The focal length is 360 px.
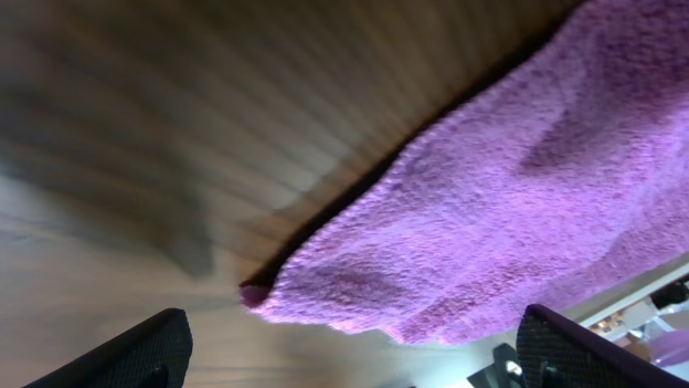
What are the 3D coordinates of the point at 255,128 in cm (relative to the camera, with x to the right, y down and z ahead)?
(-1.8, -1.3, 7.3)

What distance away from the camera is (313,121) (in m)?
0.077

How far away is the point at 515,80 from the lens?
0.087m

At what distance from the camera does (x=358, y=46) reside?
6.7 cm

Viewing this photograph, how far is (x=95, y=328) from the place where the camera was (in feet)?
0.350

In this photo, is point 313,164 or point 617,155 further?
point 617,155

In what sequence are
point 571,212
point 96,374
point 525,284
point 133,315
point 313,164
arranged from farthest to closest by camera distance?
point 525,284 → point 571,212 → point 133,315 → point 313,164 → point 96,374

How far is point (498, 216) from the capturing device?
0.139 m

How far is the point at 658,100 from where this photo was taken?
0.102 meters

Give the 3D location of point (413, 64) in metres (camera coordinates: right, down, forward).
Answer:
(0.015, -0.027, 0.075)

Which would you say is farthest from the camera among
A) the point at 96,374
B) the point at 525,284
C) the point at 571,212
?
the point at 525,284

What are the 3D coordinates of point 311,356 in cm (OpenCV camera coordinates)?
(-2.0, 10.1, 22.2)

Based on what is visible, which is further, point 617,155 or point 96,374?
point 617,155

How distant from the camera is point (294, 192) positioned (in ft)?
0.306

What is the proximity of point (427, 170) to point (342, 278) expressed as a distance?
0.161 ft

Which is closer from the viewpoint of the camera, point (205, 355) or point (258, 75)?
point (258, 75)

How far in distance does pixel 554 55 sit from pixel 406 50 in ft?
0.131

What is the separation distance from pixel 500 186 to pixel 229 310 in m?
0.106

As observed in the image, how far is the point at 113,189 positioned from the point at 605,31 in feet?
0.377

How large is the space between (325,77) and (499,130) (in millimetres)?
56

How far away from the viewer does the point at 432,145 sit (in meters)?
0.094

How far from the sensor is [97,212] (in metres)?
0.074

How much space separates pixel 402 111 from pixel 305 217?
0.041 m
